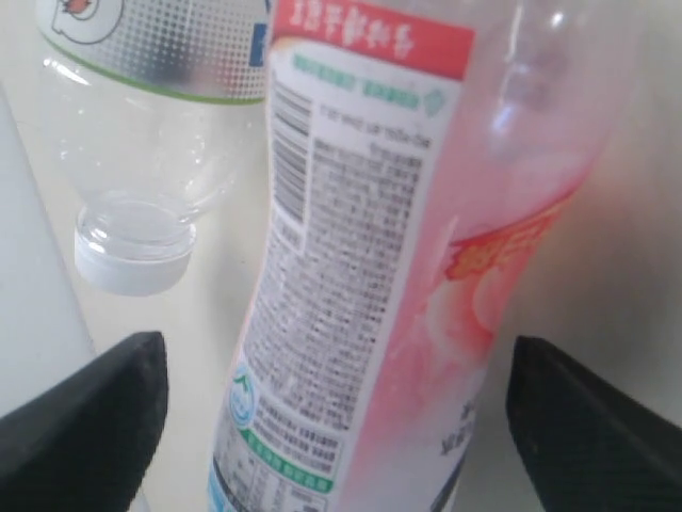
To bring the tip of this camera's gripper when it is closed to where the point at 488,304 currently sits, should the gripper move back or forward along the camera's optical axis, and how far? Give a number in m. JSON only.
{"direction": "back", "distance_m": 0.020}

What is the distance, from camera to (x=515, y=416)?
0.381ft

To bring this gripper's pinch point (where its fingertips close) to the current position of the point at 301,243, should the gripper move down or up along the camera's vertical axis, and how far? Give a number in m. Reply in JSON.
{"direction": "up", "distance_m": 0.030}

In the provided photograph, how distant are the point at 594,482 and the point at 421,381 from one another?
0.032m

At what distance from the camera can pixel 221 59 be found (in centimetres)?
13.3

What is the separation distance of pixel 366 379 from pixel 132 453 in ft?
0.156

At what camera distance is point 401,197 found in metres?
0.082

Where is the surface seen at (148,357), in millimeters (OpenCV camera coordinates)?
(-38, 25, 107)

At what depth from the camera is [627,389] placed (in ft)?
0.411

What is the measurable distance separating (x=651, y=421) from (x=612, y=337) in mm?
46

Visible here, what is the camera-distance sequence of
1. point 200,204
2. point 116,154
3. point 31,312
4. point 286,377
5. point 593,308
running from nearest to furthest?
point 286,377
point 593,308
point 116,154
point 200,204
point 31,312

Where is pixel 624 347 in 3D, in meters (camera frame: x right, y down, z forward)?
(0.067, 0.027, 0.124)

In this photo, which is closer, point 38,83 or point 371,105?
point 371,105

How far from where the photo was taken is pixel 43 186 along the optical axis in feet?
1.097

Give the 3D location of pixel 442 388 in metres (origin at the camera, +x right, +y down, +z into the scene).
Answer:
(0.021, 0.031, 0.105)

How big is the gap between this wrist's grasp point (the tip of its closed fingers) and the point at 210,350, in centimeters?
14.0

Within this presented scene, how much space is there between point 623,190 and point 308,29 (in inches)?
3.18

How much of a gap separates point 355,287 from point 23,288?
0.989 ft

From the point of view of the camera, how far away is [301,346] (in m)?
0.103

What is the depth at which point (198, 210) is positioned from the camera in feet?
0.590

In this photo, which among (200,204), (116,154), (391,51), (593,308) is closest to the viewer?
(391,51)

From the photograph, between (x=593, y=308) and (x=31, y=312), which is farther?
(x=31, y=312)

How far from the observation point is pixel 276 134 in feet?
0.307

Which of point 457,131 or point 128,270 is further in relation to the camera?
point 128,270

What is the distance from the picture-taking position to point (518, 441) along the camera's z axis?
0.115m

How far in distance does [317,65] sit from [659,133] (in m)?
0.077

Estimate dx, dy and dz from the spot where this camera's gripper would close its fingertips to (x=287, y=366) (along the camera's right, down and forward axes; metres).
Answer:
(-0.012, -0.005, -0.014)
